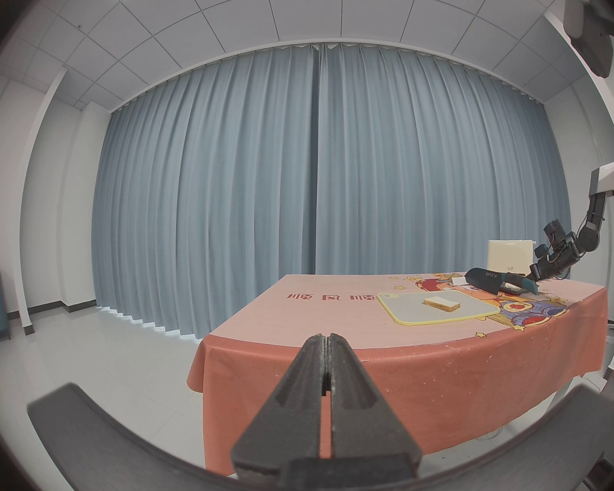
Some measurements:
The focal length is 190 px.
### If you stretched a string from the full-height grey-blue curtain near [320, 163] straight to the spot at pixel [398, 189], how long would it be?
approximately 0.60 m

### The full-height grey-blue curtain near [320, 163] — depth?
approximately 1.25 m

### What distance is the spot at pixel [398, 189] from the camera at?
approximately 1.22 m

